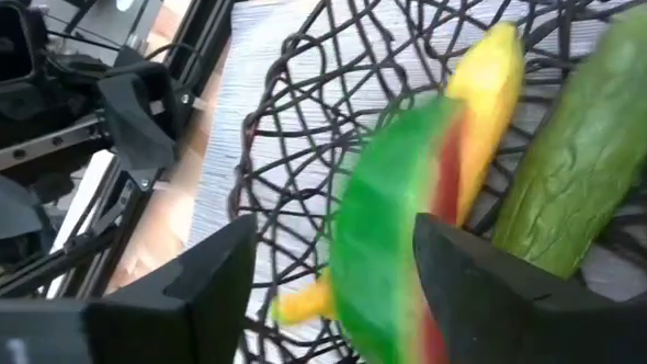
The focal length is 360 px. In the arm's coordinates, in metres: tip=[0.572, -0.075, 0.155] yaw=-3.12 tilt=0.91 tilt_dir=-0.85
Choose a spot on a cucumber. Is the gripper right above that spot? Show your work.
Cucumber: pixel (577, 157)
Spot straight below the gripper: (466, 250)
Error right in the picture ≈ 0.062 m
Error up in the picture ≈ 0.033 m
Picture right, in the arm's axes = (cos(yaw), sin(yaw)) = (cos(-3.12), sin(-3.12)) = (-1.000, -0.022)
Picture up, in the arm's axes = (-sin(yaw), cos(yaw)) = (0.022, -1.000)
Move = error right * picture right + error up * picture up = 0.062 * (-1.000, -0.022) + 0.033 * (0.022, -1.000) = (-0.061, -0.034) m
New position = tip + move = (0.572, -0.075) + (-0.061, -0.034) = (0.511, -0.109) m
Distance to move = sqrt((-0.061)^2 + (-0.034)^2) = 0.070 m
Lined up (within 0.02 m)? 0.070 >= 0.02, so no
